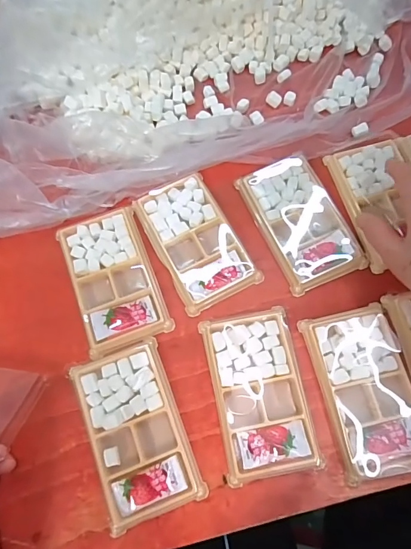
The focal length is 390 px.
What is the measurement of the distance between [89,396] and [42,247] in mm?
157

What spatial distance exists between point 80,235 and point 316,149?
267 millimetres

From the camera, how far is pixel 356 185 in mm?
401

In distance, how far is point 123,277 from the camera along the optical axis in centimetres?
37.7

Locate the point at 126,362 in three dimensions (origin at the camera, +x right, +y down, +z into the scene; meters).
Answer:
(-0.071, 0.078, 0.347)

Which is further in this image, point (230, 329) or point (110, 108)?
point (110, 108)

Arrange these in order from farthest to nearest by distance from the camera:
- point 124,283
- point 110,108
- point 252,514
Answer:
point 110,108
point 124,283
point 252,514

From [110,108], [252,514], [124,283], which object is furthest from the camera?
[110,108]

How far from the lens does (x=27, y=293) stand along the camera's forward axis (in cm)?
37.9

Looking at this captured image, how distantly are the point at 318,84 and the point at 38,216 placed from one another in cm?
33.9

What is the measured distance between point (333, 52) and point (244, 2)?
0.384 ft

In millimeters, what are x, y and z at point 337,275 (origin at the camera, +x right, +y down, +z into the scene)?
(128, 1, 373)

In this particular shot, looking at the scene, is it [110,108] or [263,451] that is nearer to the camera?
[263,451]

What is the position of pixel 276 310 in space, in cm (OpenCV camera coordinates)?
(6.7, 3.3, 36.2)

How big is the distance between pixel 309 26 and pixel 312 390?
0.413m

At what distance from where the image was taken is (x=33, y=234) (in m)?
0.393

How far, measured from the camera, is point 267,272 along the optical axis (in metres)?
0.380

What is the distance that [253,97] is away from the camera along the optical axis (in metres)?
0.446

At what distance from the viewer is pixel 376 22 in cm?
46.5

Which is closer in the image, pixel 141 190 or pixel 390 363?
pixel 390 363

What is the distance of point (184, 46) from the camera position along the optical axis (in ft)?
1.497

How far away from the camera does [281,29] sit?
0.451 meters

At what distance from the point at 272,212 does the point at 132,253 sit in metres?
0.147
